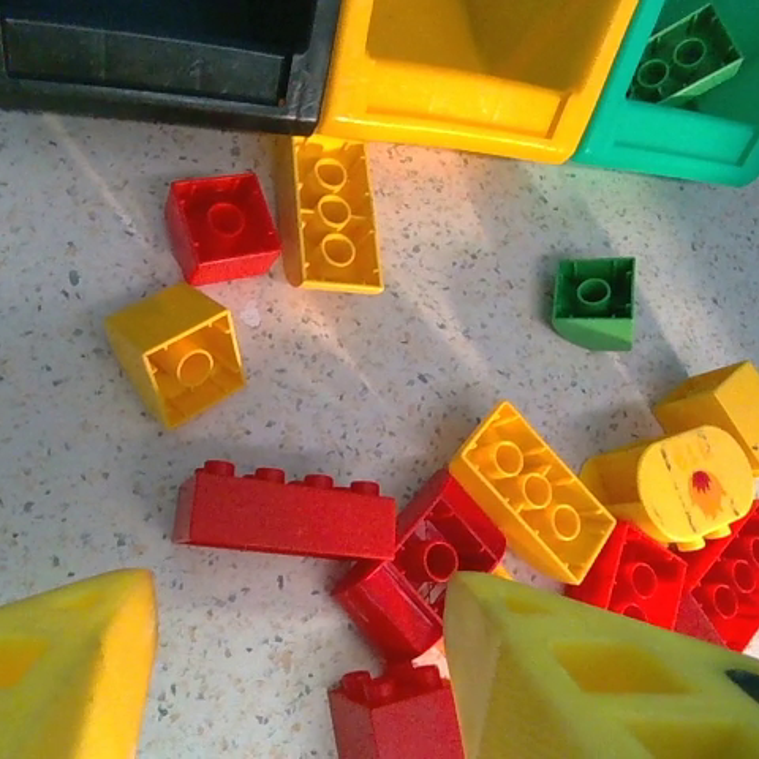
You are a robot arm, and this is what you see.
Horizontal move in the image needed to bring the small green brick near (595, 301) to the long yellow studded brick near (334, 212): left.
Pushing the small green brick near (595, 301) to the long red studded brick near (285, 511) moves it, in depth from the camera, closer
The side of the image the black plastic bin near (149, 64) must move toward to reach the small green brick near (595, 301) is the right.
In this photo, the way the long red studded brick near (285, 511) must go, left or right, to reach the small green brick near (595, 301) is right.
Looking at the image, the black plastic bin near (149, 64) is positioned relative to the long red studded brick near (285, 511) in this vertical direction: up.
